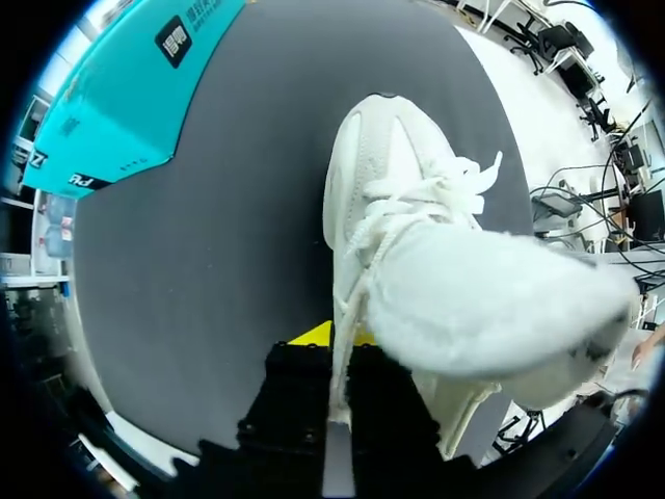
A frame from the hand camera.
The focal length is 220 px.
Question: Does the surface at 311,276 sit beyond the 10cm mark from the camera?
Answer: yes

